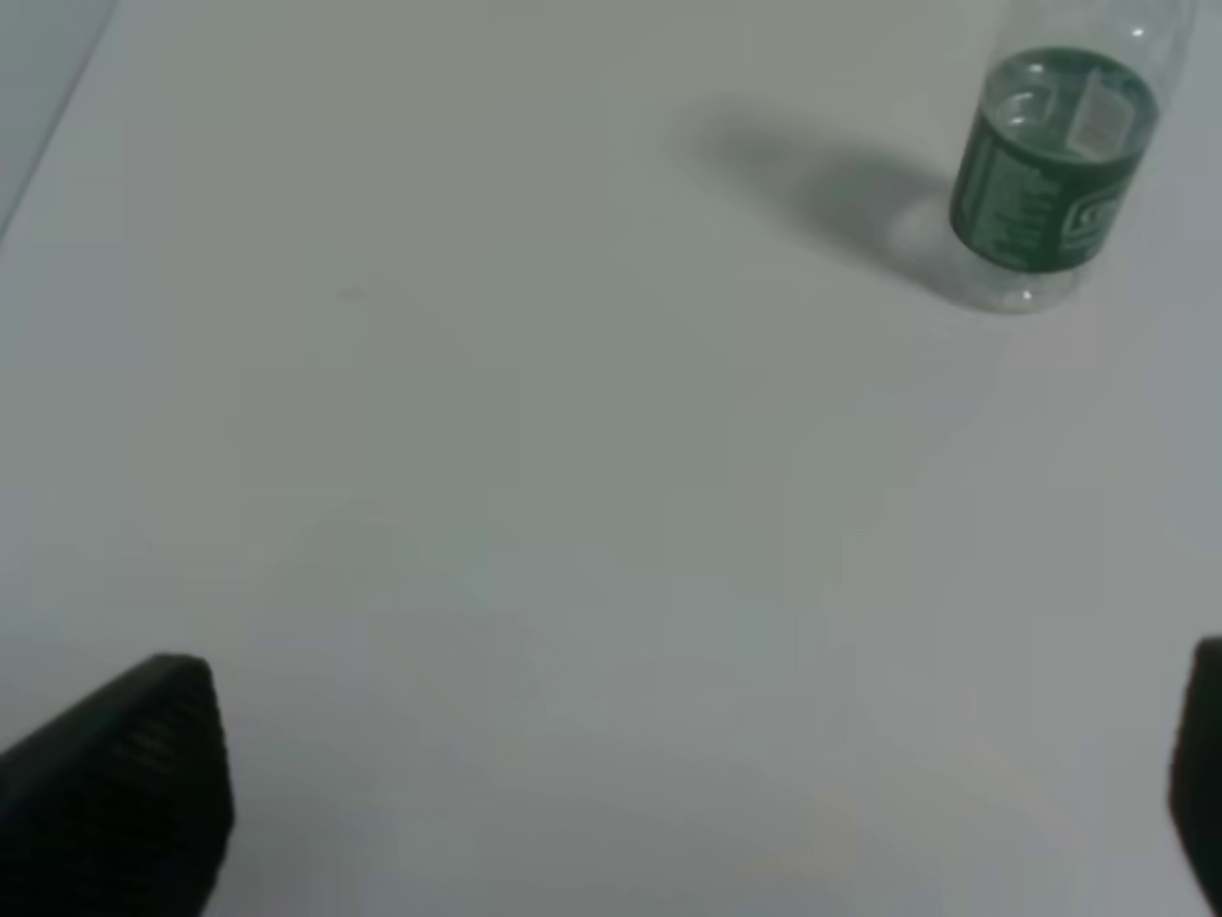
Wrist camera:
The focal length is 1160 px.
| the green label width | 5.5 cm |
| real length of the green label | 8.0 cm |
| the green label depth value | 38.7 cm |
